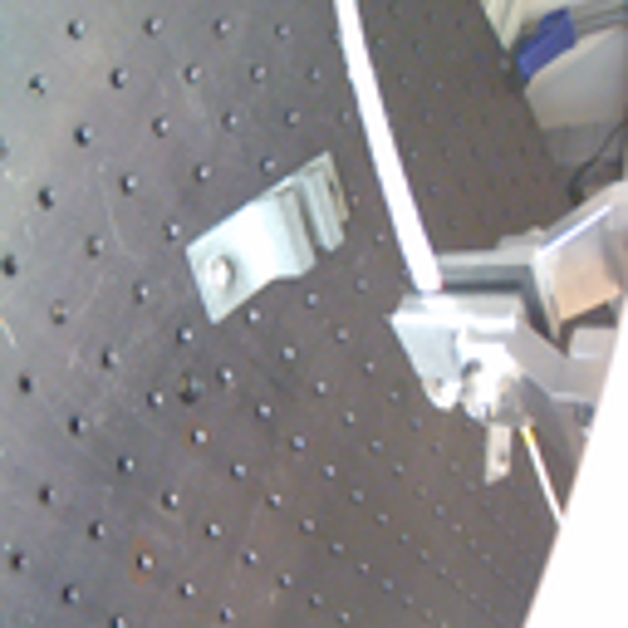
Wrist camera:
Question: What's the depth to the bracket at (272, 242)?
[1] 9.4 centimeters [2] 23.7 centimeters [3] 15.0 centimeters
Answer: [2]

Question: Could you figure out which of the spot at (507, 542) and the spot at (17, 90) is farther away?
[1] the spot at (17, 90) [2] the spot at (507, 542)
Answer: [2]

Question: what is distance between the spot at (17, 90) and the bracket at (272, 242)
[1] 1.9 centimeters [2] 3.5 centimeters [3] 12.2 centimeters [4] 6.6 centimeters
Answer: [3]

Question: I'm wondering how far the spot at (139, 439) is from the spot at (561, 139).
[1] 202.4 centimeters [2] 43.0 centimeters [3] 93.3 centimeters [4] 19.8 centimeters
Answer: [3]

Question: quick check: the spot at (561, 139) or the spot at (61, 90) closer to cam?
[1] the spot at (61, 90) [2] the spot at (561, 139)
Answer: [1]

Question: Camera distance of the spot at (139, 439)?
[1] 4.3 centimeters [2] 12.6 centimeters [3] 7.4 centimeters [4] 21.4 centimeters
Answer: [4]

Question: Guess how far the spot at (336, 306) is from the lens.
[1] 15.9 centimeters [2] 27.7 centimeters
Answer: [2]

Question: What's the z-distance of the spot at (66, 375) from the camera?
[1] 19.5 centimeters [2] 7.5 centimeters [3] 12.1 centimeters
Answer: [1]

